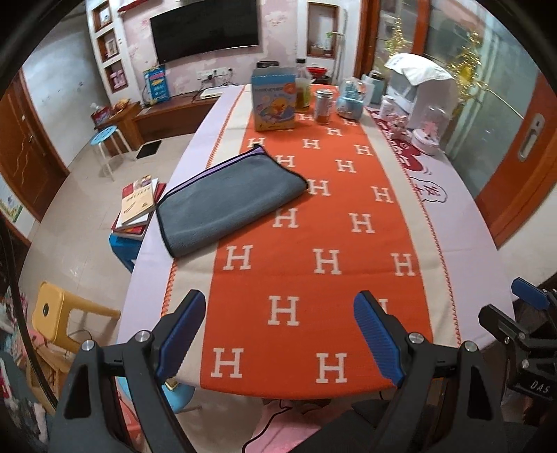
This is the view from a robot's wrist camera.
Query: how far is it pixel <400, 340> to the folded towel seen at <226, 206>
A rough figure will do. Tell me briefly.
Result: About 38 cm, straight-line.
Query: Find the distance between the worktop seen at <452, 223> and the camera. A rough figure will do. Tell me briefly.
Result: The worktop seen at <452, 223> sits about 40 cm away.
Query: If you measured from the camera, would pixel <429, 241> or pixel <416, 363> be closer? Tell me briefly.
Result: Pixel <416, 363> is nearer the lens.
